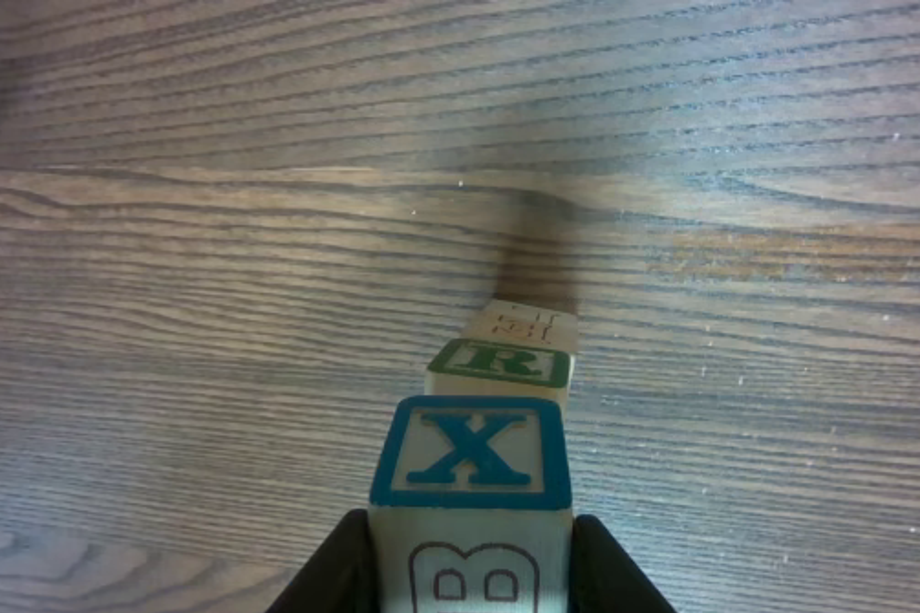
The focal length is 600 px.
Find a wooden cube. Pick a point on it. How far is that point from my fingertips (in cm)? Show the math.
Where the fingertips would meet: at (491, 545), depth ≈ 9.5 cm
Wooden cube: at (470, 518), depth ≈ 7.9 cm
Ahead = object depth - fingertip depth = 7.9 - 9.5 = -1.6 cm
Right of the fingertips ≈ -0.3 cm
Down from the fingertips ≈ -0.9 cm
Total distance = sqrt(ahead^2 + right^2 + down^2) = sqrt((-1.6)^2 + (-0.3)^2 + (-0.9)^2) = 1.9 cm
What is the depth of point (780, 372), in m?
0.199
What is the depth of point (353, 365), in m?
0.224
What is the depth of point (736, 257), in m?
0.194
